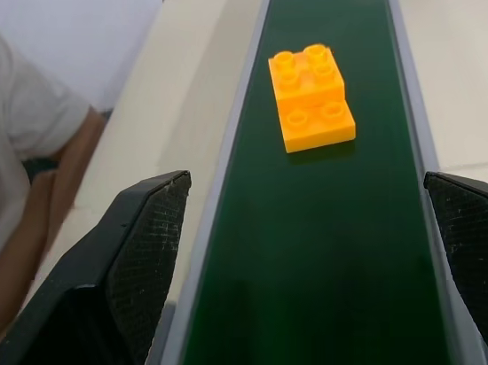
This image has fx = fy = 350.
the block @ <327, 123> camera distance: 14.8 centimeters
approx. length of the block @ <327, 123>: 3.0 centimeters
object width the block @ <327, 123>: 1.8 centimeters
